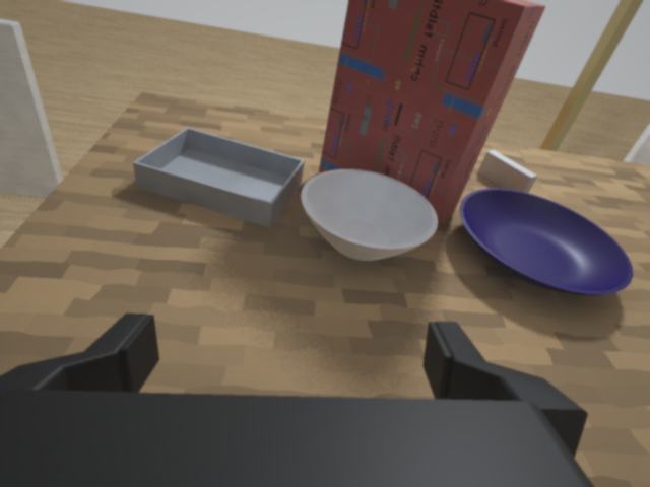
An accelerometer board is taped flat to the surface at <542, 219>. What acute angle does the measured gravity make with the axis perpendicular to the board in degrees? 35
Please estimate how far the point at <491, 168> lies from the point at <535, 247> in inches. 4.9
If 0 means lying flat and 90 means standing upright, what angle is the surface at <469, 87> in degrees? 90
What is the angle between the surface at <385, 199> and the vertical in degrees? 38
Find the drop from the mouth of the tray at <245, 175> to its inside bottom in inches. 0.8
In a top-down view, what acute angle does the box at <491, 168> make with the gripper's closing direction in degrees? 57
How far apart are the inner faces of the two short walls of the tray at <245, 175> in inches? 4.4
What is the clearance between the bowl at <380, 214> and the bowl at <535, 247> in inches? 1.2
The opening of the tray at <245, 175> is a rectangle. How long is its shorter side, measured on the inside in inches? 3.0
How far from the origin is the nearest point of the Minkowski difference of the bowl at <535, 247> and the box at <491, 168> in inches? 1.3
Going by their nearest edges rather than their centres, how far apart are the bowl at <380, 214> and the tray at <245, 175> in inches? 0.9
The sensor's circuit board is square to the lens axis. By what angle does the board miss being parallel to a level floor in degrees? 52
